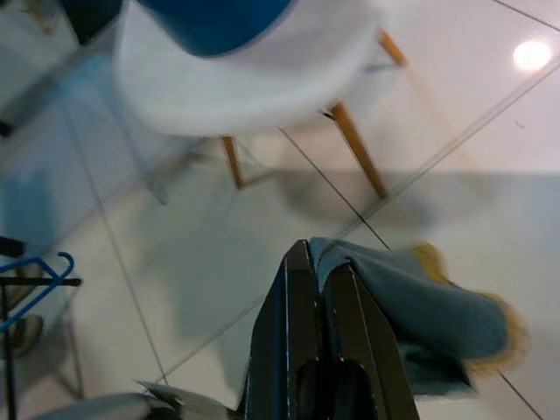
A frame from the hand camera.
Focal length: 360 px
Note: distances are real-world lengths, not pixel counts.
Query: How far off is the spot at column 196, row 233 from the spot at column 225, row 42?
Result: Measured point to point, the spot at column 225, row 42 and the spot at column 196, row 233 are 21.3 in apart.
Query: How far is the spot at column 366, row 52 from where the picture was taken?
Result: Along the camera's viewing axis, the spot at column 366, row 52 is 16.5 in out.
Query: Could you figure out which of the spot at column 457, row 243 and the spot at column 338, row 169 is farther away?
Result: Of the two, the spot at column 457, row 243 and the spot at column 338, row 169, the farther is the spot at column 338, row 169.
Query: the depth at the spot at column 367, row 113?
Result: Relative to the camera, the spot at column 367, row 113 sits at a depth of 33.2 in.
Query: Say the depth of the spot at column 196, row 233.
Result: The depth of the spot at column 196, row 233 is 36.1 in.
